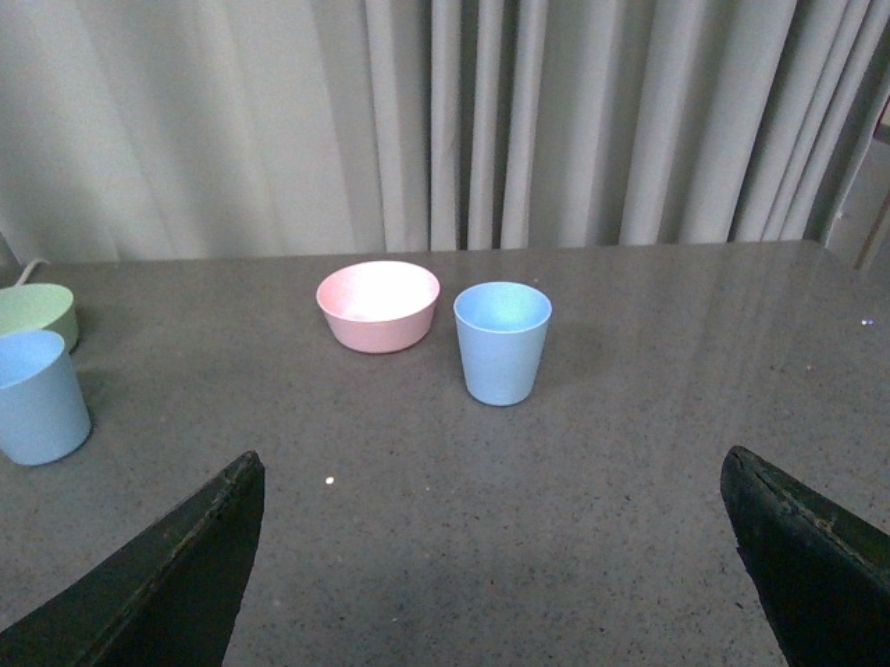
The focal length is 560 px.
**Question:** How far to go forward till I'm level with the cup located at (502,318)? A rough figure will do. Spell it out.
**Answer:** Thirty-four centimetres

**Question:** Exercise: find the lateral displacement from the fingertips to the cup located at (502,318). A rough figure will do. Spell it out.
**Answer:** Right: four centimetres

